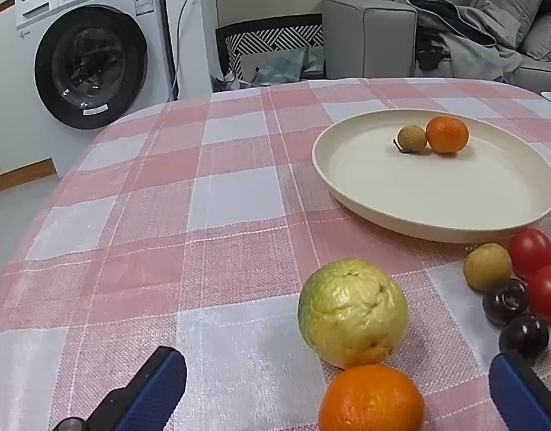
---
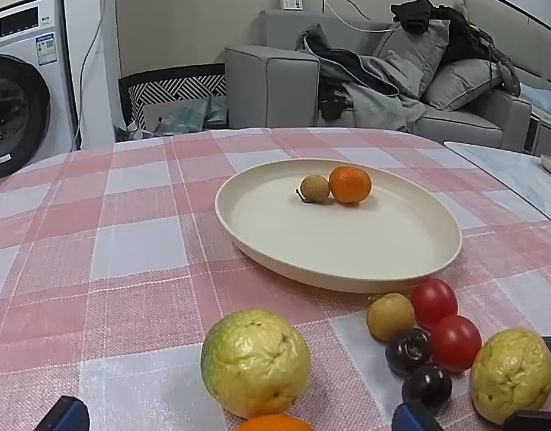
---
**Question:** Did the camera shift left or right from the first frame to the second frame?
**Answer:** right

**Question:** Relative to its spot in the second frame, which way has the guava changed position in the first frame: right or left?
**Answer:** right

